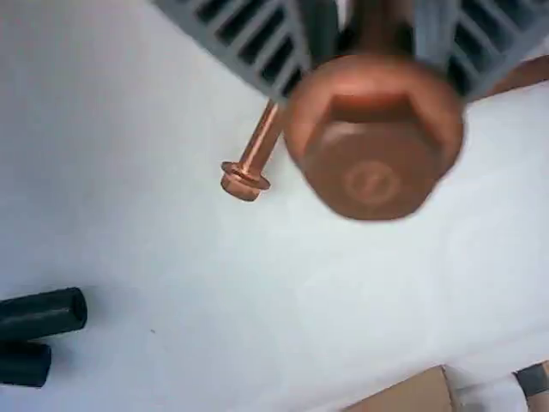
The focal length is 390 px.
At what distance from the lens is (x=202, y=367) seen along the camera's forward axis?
0.932 feet

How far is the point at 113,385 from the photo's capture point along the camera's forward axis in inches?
11.06

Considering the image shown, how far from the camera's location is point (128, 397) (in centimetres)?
28.0

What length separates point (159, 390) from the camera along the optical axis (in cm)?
28.1

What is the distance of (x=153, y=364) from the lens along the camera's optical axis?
0.933 ft

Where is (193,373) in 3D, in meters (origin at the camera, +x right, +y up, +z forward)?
(-0.052, -0.125, 0.283)

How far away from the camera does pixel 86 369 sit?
0.283m

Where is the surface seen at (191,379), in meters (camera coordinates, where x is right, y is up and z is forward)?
(-0.053, -0.129, 0.282)

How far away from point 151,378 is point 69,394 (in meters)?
0.059

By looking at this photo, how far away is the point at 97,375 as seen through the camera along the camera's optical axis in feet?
0.926

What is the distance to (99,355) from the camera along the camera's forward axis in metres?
0.285
